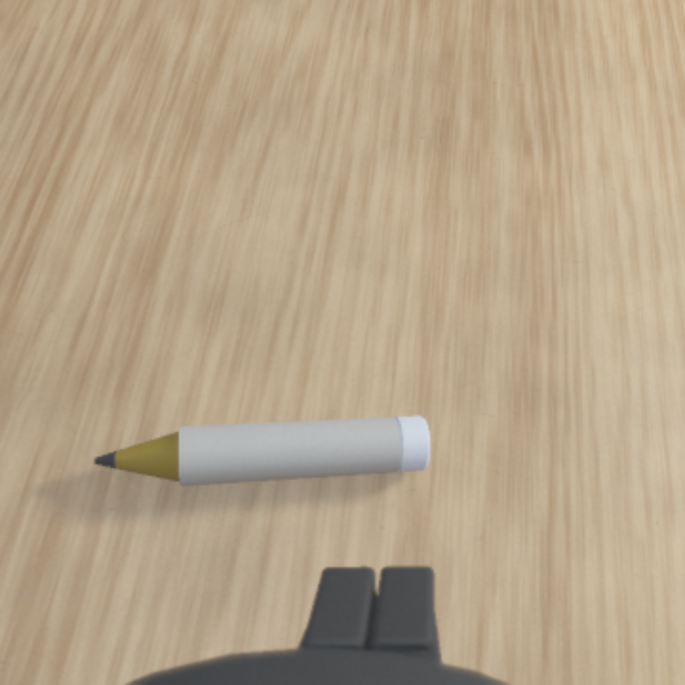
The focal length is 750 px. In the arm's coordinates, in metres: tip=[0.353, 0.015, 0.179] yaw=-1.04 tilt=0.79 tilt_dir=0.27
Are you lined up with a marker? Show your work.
Marker: pixel (278, 451)
Where the gripper would land, going straight down: (318, 680)
Error right in the image ≈ -0.016 m
Error up in the image ≈ 0.057 m
Image right, in the arm's axes = (cos(yaw), sin(yaw)) = (cos(-1.04), sin(-1.04)) = (0.506, -0.862)
Image up, in the arm's axes = (-sin(yaw), cos(yaw)) = (0.862, 0.506)
Move = error right × image right + error up × image up = -0.016 × (0.506, -0.862) + 0.057 × (0.862, 0.506) = (0.041, 0.043) m
Goal = tip + move = (0.353, 0.015) + (0.041, 0.043) = (0.394, 0.058) m
Length of the move = √(0.041² + 0.043²) = 0.059 m
Lined up (within 0.02 m)? 0.059 ≥ 0.02, so no
